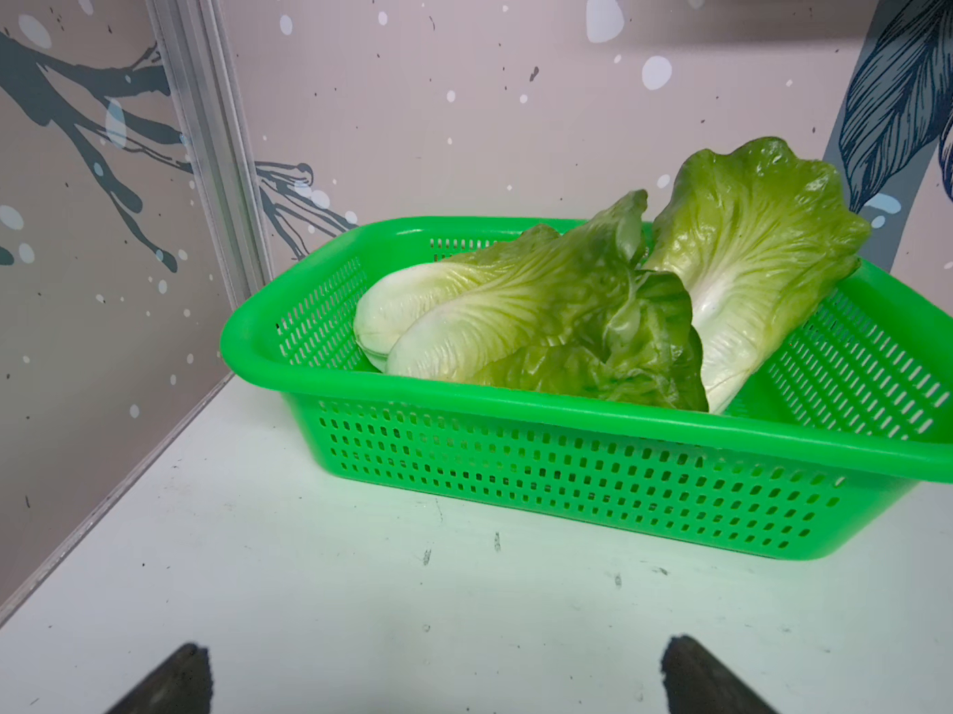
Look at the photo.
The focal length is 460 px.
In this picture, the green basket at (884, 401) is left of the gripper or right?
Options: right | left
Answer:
right
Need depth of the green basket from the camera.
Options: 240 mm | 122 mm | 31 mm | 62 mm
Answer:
240 mm
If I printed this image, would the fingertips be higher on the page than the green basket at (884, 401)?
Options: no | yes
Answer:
no
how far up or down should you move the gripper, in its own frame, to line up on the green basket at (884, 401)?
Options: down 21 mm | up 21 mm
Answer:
down 21 mm
